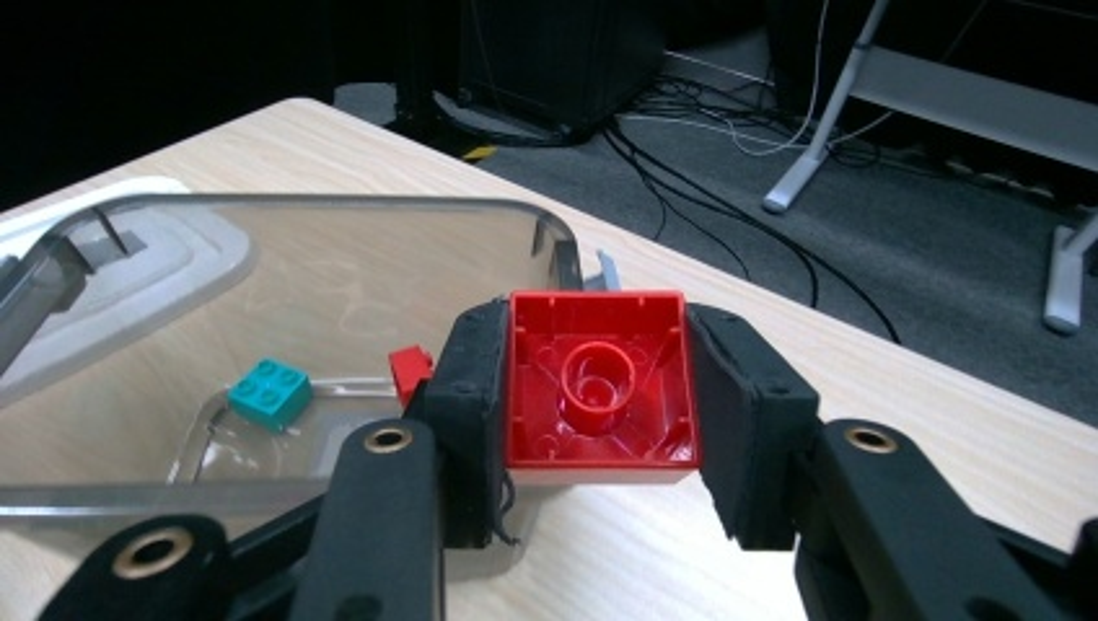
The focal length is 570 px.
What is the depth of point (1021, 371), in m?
1.31
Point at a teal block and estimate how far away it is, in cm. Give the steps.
Pixel: (273, 392)
Opposite edges: (251, 373), (295, 417)
Apparent size = √((295 - 251)² + (417 - 373)²) = 62 px
Physical size ≈ 3.6 cm
Distance = focal length × physical size / apparent size = 570 × 3.6 / 62 = 33.1 cm
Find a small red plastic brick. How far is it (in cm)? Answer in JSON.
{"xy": [599, 423], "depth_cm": 9.4}
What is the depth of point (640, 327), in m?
0.10
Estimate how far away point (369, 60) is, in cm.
169.6
